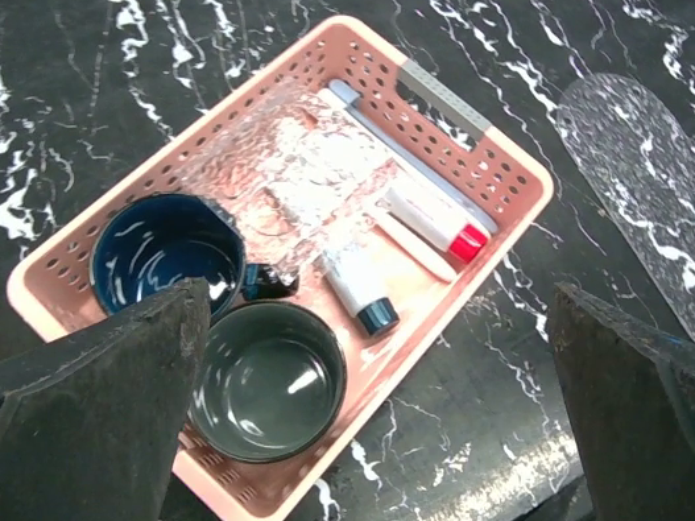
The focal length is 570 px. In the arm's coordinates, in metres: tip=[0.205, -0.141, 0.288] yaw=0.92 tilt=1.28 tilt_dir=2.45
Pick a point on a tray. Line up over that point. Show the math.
Tray: pixel (52, 300)
Where the gripper would land: (328, 391)
Error right in the image: about -0.173 m
Error up in the image: about 0.052 m
Image right, in the arm's axes = (cos(yaw), sin(yaw)) = (cos(0.92), sin(0.92)) = (0.606, 0.796)
Image up, in the arm's axes = (-sin(yaw), cos(yaw)) = (-0.796, 0.606)
Move = error right * image right + error up * image up = -0.173 * (0.606, 0.796) + 0.052 * (-0.796, 0.606) = (-0.146, -0.106) m
Goal = tip + move = (0.205, -0.141) + (-0.146, -0.106) = (0.059, -0.247) m
Length of the move = sqrt((-0.146)^2 + (-0.106)^2) = 0.180 m
Already lined up (within 0.02 m)? 0.180 >= 0.02, so no
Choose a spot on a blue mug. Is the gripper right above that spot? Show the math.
Blue mug: pixel (168, 240)
Where the gripper would land: (328, 391)
Error right in the image: about -0.112 m
Error up in the image: about 0.101 m
Image right, in the arm's axes = (cos(yaw), sin(yaw)) = (cos(0.92), sin(0.92)) = (0.606, 0.796)
Image up, in the arm's axes = (-sin(yaw), cos(yaw)) = (-0.796, 0.606)
Move = error right * image right + error up * image up = -0.112 * (0.606, 0.796) + 0.101 * (-0.796, 0.606) = (-0.148, -0.028) m
Goal = tip + move = (0.205, -0.141) + (-0.148, -0.028) = (0.057, -0.169) m
Length of the move = sqrt((-0.148)^2 + (-0.028)^2) = 0.151 m
Lined up (within 0.02 m)? 0.151 >= 0.02, so no
